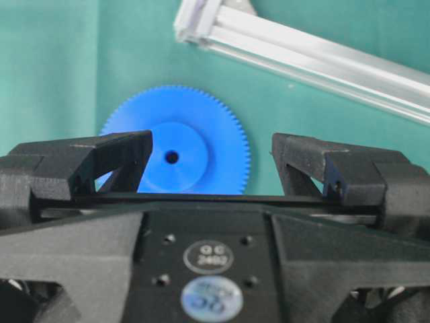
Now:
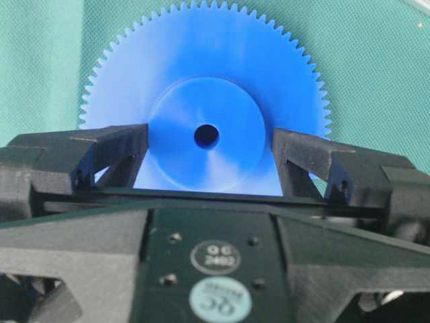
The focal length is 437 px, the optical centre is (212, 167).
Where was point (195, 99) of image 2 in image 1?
[163, 135]
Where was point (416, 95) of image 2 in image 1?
[298, 130]
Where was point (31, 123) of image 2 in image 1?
hidden
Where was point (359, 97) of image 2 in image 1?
[264, 135]
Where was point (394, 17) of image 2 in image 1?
[275, 89]
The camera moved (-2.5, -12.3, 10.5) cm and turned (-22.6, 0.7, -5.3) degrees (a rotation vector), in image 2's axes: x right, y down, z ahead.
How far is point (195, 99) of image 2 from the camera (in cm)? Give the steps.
Same point in image 1: (163, 135)
Lens distortion: small
With the camera's turn undone = (163, 135) rotated by (22.6, -0.7, 5.3) degrees = (164, -59)
Disparity in y = -59 - 99 = -158 px
Pixels from centre = -59 - 167 = -226 px
Depth = (focal length * move down - pixels from centre * move ahead) / disparity = (437 * (-12.3) - (-226) * 10.5) / (-158) = (-5375.1 - (-2373)) / (-158) = -3002.1 / (-158) = 19.0 cm
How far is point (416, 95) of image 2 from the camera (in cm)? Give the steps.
Same point in image 1: (298, 130)
Lens distortion: small
With the camera's turn undone = (298, 130) rotated by (22.6, -0.7, 5.3) degrees = (314, -50)
Disparity in y = -50 - 95 = -145 px
Pixels from centre = -50 - 167 = -217 px
Depth = (focal length * move down - pixels from centre * move ahead) / disparity = (437 * (-12.3) - (-217) * 10.5) / (-145) = (-5375.1 - (-2278.5)) / (-145) = -3096.6 / (-145) = 21.4 cm
